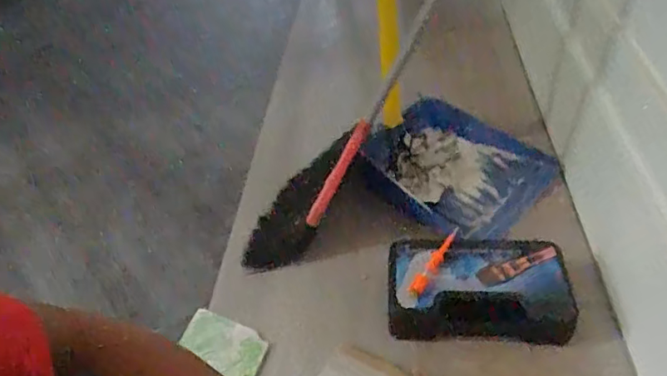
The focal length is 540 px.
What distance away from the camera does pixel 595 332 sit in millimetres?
754

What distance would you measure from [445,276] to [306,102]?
0.62 metres

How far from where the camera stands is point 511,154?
3.463 feet

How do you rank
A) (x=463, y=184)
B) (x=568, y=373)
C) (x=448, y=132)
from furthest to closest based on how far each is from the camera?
1. (x=448, y=132)
2. (x=463, y=184)
3. (x=568, y=373)

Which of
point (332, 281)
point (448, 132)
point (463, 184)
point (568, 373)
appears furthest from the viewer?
point (448, 132)

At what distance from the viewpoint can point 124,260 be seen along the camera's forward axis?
89.3cm

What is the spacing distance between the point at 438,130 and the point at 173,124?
20.37 inches

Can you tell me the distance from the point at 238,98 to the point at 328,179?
0.33 metres

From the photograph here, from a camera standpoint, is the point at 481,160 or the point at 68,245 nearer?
the point at 68,245

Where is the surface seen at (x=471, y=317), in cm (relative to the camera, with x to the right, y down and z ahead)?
(18.6, 17.5, 73.3)

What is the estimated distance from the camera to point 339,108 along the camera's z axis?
126.9cm

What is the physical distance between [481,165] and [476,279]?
30.5cm

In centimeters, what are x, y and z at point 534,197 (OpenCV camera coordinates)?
(35.9, 1.7, 96.8)

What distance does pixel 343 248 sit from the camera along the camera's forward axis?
881 mm

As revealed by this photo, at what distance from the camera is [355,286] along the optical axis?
835 millimetres

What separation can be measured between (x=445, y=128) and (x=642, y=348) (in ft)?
1.67

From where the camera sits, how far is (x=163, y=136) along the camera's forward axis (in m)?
1.10

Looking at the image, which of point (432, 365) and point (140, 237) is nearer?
point (432, 365)

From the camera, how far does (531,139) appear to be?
3.990 feet

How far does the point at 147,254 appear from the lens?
89.5 cm

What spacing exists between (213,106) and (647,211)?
780 millimetres

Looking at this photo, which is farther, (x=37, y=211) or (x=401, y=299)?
(x=37, y=211)

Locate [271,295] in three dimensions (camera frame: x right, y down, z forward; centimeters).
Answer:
(-9.7, 16.9, 84.7)
